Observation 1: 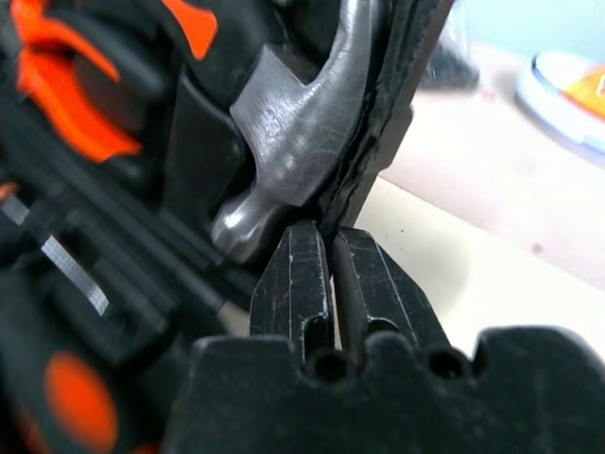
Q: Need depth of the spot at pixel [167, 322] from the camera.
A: 11.9 cm.
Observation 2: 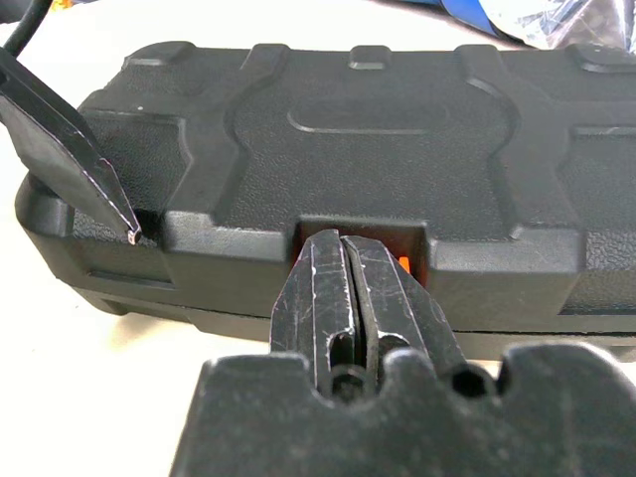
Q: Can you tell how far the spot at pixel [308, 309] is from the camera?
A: 6.5 cm.
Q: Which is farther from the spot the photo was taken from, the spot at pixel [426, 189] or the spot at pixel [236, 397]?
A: The spot at pixel [426, 189].
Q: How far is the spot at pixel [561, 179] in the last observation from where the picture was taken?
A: 11.5 cm.
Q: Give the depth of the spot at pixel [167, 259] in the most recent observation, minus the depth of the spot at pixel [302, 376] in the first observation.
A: 5.8 cm.
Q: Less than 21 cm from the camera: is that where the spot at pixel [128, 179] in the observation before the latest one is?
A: Yes.
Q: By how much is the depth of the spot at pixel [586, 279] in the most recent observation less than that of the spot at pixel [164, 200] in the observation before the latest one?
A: 4.2 cm.
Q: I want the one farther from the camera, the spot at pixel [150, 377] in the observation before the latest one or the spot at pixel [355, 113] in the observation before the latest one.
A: The spot at pixel [150, 377] in the observation before the latest one.
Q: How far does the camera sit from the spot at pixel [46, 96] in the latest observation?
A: 10.3 cm.
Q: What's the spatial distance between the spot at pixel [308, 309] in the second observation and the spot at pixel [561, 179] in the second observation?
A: 9.4 cm.
